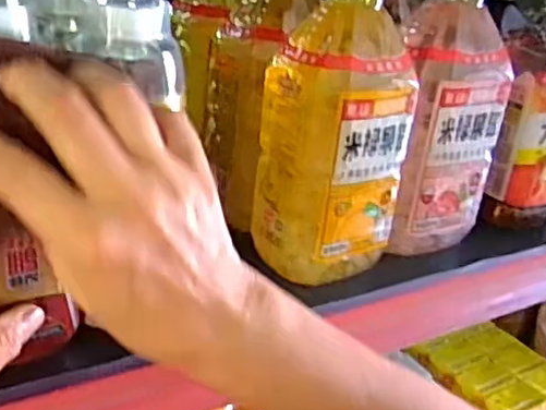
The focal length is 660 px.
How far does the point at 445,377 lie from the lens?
0.806 m

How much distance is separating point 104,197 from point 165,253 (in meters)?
0.034

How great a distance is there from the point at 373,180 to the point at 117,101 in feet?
0.701

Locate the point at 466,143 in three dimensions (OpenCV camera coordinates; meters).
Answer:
(0.137, -0.043, 0.476)

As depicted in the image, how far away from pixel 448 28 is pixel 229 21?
15.6 centimetres

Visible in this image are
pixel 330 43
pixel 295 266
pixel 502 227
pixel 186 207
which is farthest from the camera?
pixel 502 227

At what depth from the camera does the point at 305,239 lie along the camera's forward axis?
0.438 m

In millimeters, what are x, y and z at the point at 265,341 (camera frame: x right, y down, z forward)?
(-4, 62, 301)

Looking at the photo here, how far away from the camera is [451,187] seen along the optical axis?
1.605 feet

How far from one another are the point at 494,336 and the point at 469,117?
513 mm

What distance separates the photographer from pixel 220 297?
0.289 meters

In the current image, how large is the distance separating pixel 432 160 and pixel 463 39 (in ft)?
0.273

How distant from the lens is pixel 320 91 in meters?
0.403

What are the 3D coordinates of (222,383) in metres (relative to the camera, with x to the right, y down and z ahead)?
(-0.023, 0.081, 0.300)

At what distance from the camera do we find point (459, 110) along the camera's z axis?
457 millimetres

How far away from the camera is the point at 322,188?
419mm

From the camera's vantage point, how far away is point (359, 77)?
0.393 m

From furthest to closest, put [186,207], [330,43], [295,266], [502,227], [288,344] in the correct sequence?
1. [502,227]
2. [295,266]
3. [330,43]
4. [288,344]
5. [186,207]

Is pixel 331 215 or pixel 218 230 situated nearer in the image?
pixel 218 230

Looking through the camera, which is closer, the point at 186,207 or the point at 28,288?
the point at 186,207

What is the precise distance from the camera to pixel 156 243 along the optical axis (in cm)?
26.7

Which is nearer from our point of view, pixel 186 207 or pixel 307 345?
pixel 186 207

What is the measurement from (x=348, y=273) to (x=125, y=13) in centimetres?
23.2
